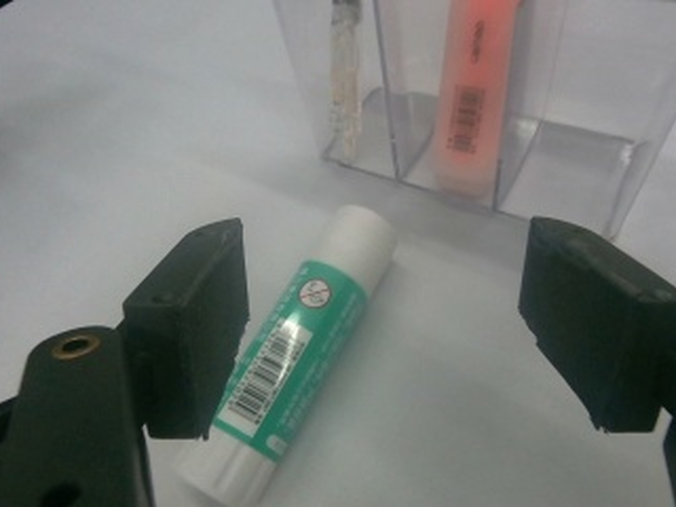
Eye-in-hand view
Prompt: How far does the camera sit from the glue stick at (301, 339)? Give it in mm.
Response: That's 134 mm.

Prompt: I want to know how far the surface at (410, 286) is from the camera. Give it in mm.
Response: The surface at (410, 286) sits about 165 mm away.

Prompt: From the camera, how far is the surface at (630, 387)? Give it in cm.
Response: Maybe 7.2 cm.

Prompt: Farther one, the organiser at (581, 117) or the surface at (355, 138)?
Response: The surface at (355, 138) is the more distant one.

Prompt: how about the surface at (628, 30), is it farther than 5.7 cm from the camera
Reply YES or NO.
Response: YES.

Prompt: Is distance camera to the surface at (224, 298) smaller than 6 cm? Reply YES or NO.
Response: NO.

